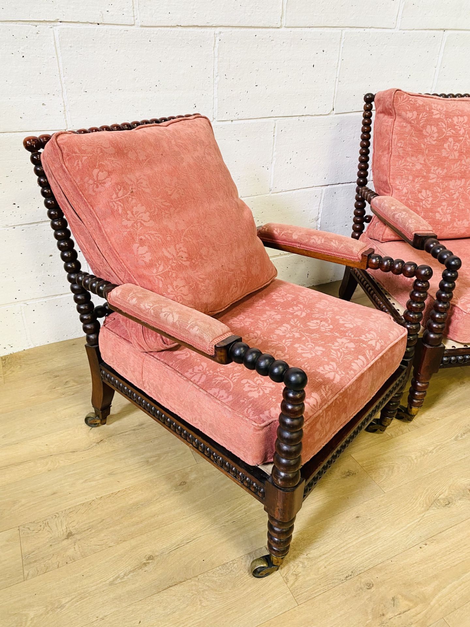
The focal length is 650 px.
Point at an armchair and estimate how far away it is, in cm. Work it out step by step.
Pixel: (215, 306)
Edge pixels: (58, 133), (340, 450)
Size in the image = √((340 − 58)² + (450 − 133)²) = 424 px
Real size ≈ 112.6 cm
Distance from the camera = focal length × real size ÷ size in the image = 650 × 112.6 ÷ 424 = 172.6 cm
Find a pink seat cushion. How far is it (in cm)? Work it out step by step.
Pixel: (252, 397)
Edge pixels: (109, 365), (403, 350)
Size in the image = √((403 − 109)² + (365 − 350)²) = 294 px
Real size ≈ 77.3 cm
Distance from the camera = focal length × real size ÷ size in the image = 650 × 77.3 ÷ 294 = 170.9 cm
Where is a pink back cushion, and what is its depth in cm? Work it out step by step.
Pixel: (158, 214)
Edge pixels: (55, 133), (250, 291)
Size in the image = √((250 − 55)² + (291 − 133)²) = 251 px
Real size ≈ 67.5 cm
Distance from the camera = focal length × real size ÷ size in the image = 650 × 67.5 ÷ 251 = 174.8 cm
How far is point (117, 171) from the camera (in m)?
1.70
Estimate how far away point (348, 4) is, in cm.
247.1
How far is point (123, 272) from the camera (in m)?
1.71
